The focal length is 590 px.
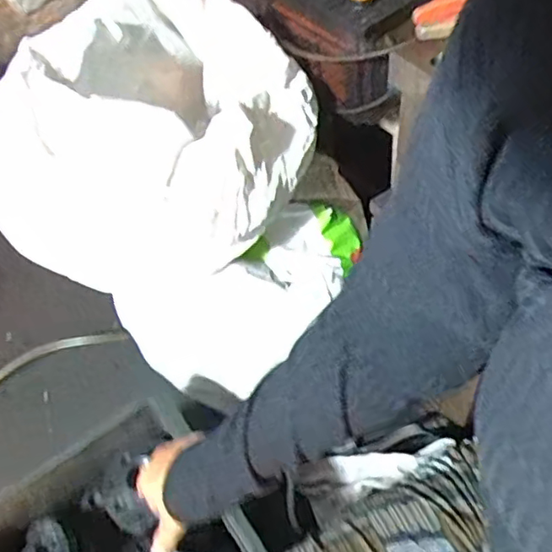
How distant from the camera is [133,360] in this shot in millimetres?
1045

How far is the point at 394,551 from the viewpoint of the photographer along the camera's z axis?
0.430 metres

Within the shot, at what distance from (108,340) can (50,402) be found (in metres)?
0.137

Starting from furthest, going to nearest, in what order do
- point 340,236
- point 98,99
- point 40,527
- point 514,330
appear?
point 340,236, point 40,527, point 98,99, point 514,330

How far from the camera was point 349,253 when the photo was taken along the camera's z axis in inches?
32.88

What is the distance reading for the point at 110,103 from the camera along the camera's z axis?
592 millimetres

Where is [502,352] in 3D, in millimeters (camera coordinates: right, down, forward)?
(97, 33, 248)

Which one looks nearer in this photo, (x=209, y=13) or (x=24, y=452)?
(x=209, y=13)

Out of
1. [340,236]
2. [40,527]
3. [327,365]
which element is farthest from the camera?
[340,236]

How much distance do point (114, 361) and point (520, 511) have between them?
2.894 feet

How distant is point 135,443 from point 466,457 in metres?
0.389

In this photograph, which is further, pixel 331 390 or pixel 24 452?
pixel 24 452

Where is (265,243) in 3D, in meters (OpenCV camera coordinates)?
(-0.014, -0.044, 0.792)

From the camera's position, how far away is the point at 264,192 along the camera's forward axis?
0.673 metres

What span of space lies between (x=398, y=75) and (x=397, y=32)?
195mm

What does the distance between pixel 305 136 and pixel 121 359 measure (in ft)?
1.784

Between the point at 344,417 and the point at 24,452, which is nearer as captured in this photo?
the point at 344,417

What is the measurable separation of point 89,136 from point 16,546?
0.458 metres

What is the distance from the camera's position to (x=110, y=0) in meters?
0.633

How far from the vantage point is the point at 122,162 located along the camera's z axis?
0.636 m

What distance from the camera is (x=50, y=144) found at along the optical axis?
57.3 cm

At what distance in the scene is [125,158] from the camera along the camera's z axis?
634mm

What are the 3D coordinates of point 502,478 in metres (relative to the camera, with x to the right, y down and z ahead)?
(0.096, 0.086, 0.247)
